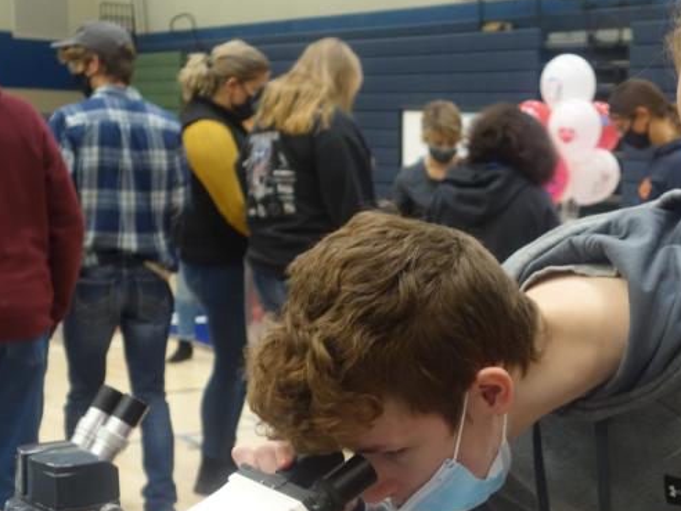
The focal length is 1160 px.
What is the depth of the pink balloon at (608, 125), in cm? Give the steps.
Endpoints: (606, 102), (609, 150)
True span ≈ 23.1 cm
Apparent span = sqrt((609 - 606)^2 + (150 - 102)^2) = 48 px
Depth = focal length * true span / apparent span = 1160 * 23.1 / 48 = 558.2 cm
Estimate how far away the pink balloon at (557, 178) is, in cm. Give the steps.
Endpoints: (561, 156), (556, 203)
True span ≈ 21.6 cm
Apparent span = sqrt((561 - 556)^2 + (203 - 156)^2) = 47 px
Depth = focal length * true span / apparent span = 1160 * 21.6 / 47 = 533.1 cm
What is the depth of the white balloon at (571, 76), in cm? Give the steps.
Endpoints: (539, 80), (596, 80)
True span ≈ 29.0 cm
Apparent span = 596 - 539 = 57 px
Depth = focal length * true span / apparent span = 1160 * 29.0 / 57 = 590.2 cm
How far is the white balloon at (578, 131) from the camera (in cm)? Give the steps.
Endpoints: (572, 99), (572, 157)
True span ≈ 26.2 cm
Apparent span = 157 - 99 = 58 px
Depth = focal length * true span / apparent span = 1160 * 26.2 / 58 = 524.0 cm
